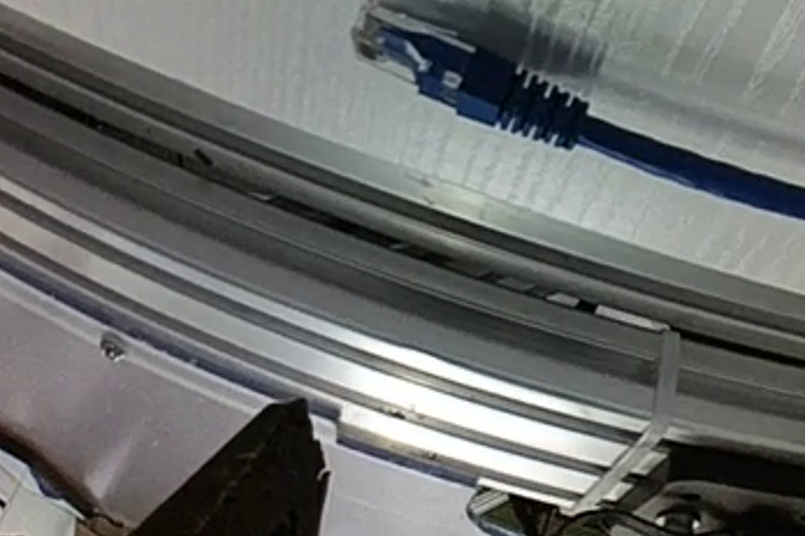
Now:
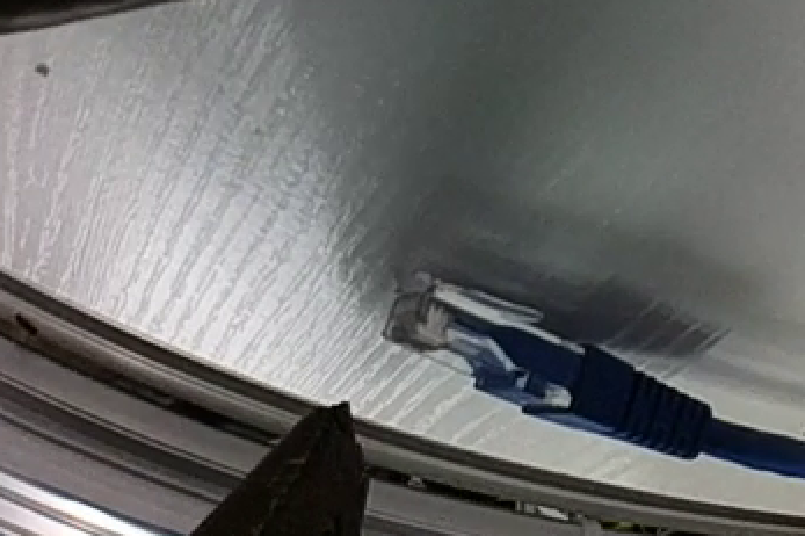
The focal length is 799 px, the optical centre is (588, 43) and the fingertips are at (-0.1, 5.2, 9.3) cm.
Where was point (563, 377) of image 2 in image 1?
[457, 67]
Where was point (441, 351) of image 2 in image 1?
[386, 60]
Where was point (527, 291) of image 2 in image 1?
[446, 17]
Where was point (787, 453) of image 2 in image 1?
[687, 164]
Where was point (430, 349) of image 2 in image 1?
[377, 58]
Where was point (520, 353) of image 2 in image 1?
[429, 52]
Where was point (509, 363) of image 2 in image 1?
[422, 60]
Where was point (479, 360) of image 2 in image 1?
[409, 65]
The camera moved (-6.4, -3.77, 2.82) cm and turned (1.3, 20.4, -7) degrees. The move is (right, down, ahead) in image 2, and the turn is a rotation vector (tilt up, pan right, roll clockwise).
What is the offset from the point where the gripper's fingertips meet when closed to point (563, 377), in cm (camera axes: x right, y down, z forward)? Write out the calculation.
In image 1: (457, 67)
Lens distortion: significant, but it mostly cancels in the depth
Corrected for the turn = (457, 67) rotated by (-1.3, -20.4, 7) degrees = (129, 52)
Parallax in x = 129 - 563 = -434 px
Pixels from centre = 129 - 588 = -459 px
Depth = (focal length × move right - pixels from centre × move ahead) / parallax = (799 × (-6.4) - (-459) × 2.82) / (-434) = (-5113.6 - (-1294.38)) / (-434) = -3819.22 / (-434) = 8.8 cm
Right of the camera ≈ -0.3 cm
Down from the camera ≈ 3.9 cm
From the fingertips = (right, down, depth) - fingertips = (-0.3, 3.9, 8.8) - (-0.1, 5.2, 9.3) = (-0.2, -1.3, -0.5) cm
Would the fingertips close on that exact spot? maybe
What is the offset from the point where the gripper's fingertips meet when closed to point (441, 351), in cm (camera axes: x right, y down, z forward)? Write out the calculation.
In image 1: (386, 60)
Lens distortion: significant, but it mostly cancels in the depth
Corrected for the turn = (386, 60) rotated by (-1.3, -20.4, 7) degrees = (36, 34)
Parallax in x = 36 - 441 = -405 px
Pixels from centre = 36 - 588 = -552 px
Depth = (focal length × move right - pixels from centre × move ahead) / parallax = (799 × (-6.4) - (-552) × 2.82) / (-405) = (-5113.6 - (-1556.64)) / (-405) = -3556.96 / (-405) = 8.8 cm
Right of the camera ≈ -1.7 cm
Down from the camera ≈ 3.6 cm
From the fingertips = (right, down, depth) - fingertips = (-1.7, 3.6, 8.8) - (-0.1, 5.2, 9.3) = (-1.6, -1.6, -0.5) cm
Would the fingertips close on that exact spot? maybe
